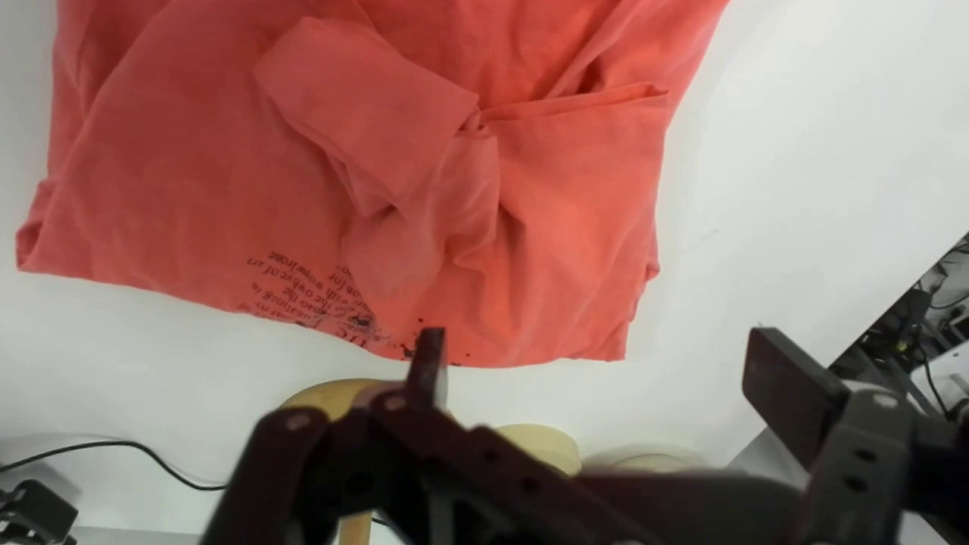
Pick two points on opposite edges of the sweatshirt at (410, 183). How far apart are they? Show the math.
True size ≈ 33.2 cm
Edge pixels: (39, 183), (658, 183)
Size in the image = 658 - 39 = 619 px
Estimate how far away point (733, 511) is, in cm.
8.7
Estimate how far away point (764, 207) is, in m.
0.359
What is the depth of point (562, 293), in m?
0.347
